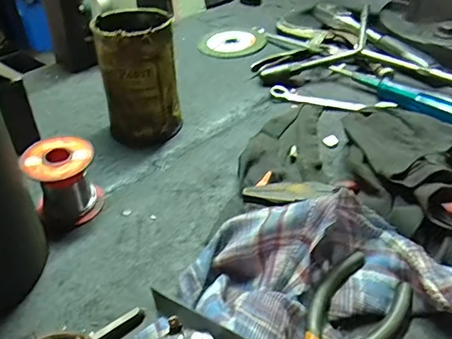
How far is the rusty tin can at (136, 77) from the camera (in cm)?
44.4
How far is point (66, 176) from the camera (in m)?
0.339
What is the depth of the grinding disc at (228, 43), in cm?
65.3
